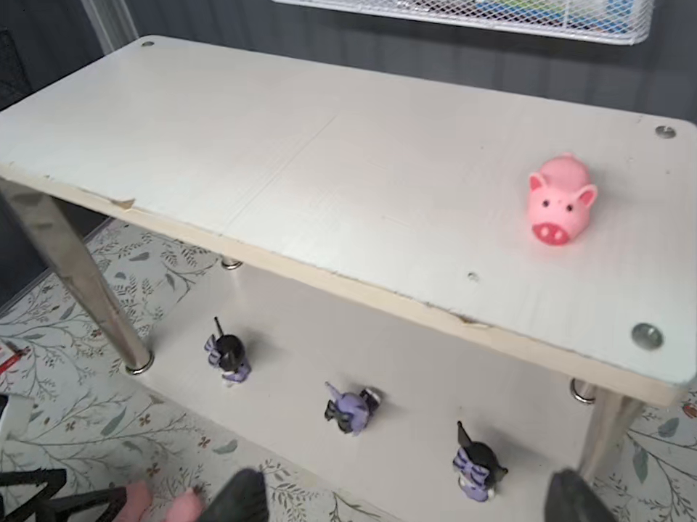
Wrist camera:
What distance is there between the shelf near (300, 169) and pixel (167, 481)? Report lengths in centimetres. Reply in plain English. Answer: The distance is about 40.6 cm.
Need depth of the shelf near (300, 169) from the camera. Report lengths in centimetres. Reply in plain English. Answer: Approximately 30.9 cm.
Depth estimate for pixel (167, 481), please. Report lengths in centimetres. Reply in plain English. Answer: Somewhere near 56.8 cm.
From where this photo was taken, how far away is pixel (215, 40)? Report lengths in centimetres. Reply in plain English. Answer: It's 79.1 cm away.
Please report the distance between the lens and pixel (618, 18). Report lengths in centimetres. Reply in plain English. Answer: It's 37.3 cm away.
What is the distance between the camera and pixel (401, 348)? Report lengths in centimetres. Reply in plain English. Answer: 54.9 cm, roughly.
